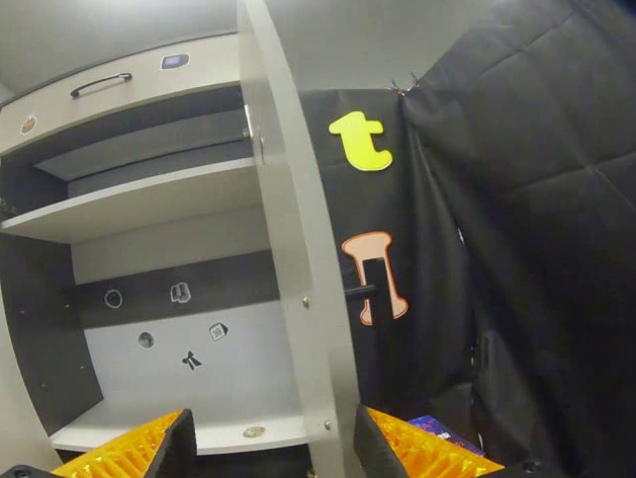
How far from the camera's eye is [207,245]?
0.636 metres

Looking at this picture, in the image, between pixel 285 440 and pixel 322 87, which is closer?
pixel 285 440

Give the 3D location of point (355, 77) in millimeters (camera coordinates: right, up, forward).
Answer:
(171, 741, 1161)

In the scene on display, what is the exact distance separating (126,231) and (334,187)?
0.647 metres

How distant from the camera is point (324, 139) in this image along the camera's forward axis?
1.076 meters

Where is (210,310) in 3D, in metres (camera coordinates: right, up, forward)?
(-0.219, -0.164, 0.623)

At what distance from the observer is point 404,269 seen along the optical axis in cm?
101.1

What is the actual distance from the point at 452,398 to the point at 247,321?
2.601 feet

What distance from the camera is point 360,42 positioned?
1.193 m

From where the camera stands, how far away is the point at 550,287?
64.3 centimetres

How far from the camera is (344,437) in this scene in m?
0.141

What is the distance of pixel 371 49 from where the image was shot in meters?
1.192

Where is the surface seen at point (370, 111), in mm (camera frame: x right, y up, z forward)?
(209, 545, 1135)

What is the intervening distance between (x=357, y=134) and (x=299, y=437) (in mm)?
1049

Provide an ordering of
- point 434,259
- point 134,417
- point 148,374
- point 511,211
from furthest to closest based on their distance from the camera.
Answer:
point 434,259, point 511,211, point 148,374, point 134,417

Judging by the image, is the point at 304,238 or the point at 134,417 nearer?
the point at 304,238

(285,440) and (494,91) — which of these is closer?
(285,440)

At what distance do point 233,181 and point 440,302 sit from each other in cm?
81.1

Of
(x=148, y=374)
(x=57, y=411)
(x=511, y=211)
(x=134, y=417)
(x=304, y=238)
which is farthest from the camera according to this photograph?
(x=511, y=211)

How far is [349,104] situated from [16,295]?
46.99 inches

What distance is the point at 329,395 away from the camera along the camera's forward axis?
155 mm

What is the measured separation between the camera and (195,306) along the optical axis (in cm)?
61.9

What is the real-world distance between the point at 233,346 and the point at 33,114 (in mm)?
654
